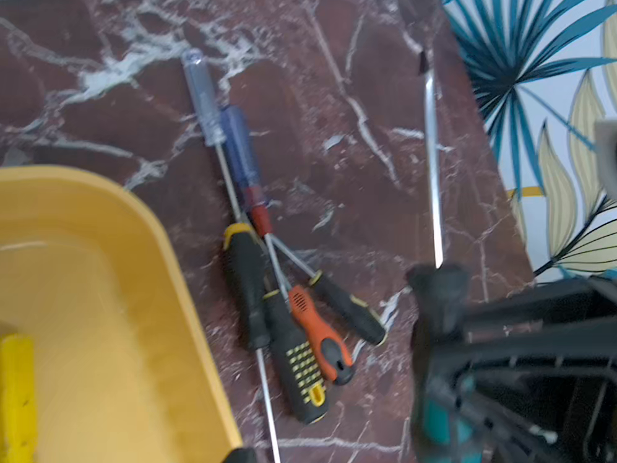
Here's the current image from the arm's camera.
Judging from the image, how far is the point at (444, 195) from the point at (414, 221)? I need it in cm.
8.4 centimetres

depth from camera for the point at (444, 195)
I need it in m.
0.532 metres

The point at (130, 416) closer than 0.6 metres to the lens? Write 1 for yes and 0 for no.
1

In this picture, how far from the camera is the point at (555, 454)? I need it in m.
0.140 metres

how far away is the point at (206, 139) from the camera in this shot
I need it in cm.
34.8 centimetres

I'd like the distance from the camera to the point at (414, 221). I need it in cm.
47.8 centimetres

